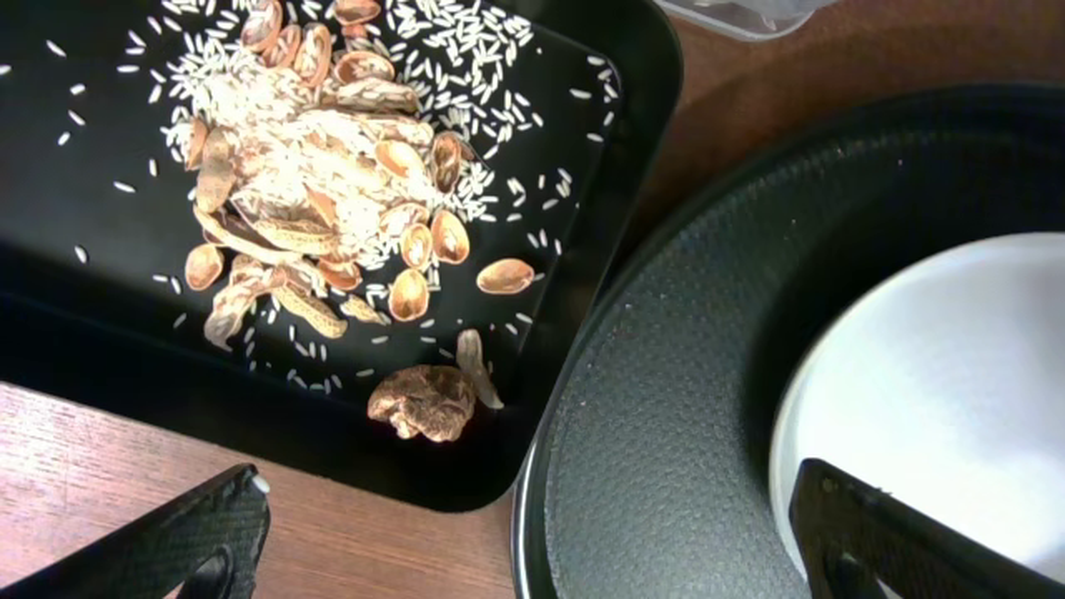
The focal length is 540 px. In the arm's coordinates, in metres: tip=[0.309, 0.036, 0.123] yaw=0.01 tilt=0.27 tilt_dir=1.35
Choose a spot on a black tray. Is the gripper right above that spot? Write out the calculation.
Black tray: at (94, 350)
Spot straight below the gripper: (512, 324)
Offset right in the image ~ -0.154 m
Offset up in the image ~ -0.006 m
Image right, in the arm's axes = (cos(yaw), sin(yaw)) = (cos(0.01), sin(0.01)) = (1.000, 0.010)
Image up, in the arm's axes = (-sin(yaw), cos(yaw)) = (-0.010, 1.000)
Move = offset right * image right + offset up * image up = -0.154 * (1.000, 0.010) + (-0.006) * (-0.010, 1.000) = (-0.154, -0.008) m
New position = tip + move = (0.309, 0.036) + (-0.154, -0.008) = (0.155, 0.028) m
Length of the move = sqrt((-0.154)**2 + (-0.008)**2) = 0.154 m
Lined up (within 0.02 m)? 0.154 >= 0.02, so no
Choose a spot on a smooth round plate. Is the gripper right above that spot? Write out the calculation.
Smooth round plate: at (922, 406)
Spot straight below the gripper: (512, 324)
Offset right in the image ~ 0.186 m
Offset up in the image ~ -0.040 m
Image right, in the arm's axes = (cos(yaw), sin(yaw)) = (cos(0.01), sin(0.01)) = (1.000, 0.010)
Image up, in the arm's axes = (-sin(yaw), cos(yaw)) = (-0.010, 1.000)
Move = offset right * image right + offset up * image up = 0.186 * (1.000, 0.010) + (-0.040) * (-0.010, 1.000) = (0.186, -0.038) m
New position = tip + move = (0.309, 0.036) + (0.186, -0.038) = (0.495, -0.002) m
Length of the move = sqrt(0.186**2 + (-0.038)**2) = 0.190 m
Lined up (within 0.02 m)? 0.190 >= 0.02, so no
